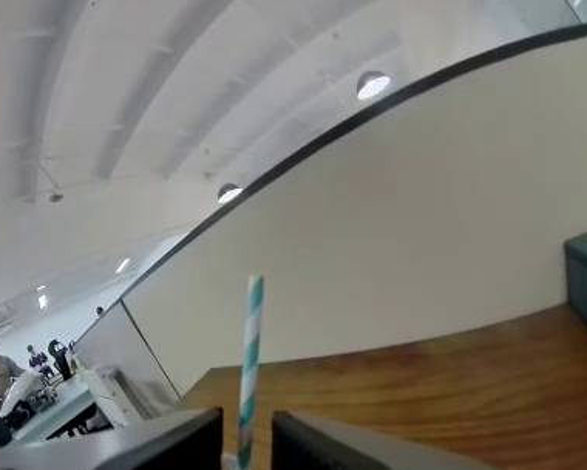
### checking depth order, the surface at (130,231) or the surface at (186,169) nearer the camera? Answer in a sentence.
The surface at (130,231) sits closer.

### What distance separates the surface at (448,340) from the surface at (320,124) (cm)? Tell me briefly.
Estimated: 552 cm.

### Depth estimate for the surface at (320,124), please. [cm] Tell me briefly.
About 513 cm.

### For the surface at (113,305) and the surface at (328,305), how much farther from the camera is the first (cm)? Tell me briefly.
30 cm behind.

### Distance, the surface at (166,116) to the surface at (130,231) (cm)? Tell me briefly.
Just about 209 cm.

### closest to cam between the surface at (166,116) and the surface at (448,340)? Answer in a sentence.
The surface at (448,340) is closest.

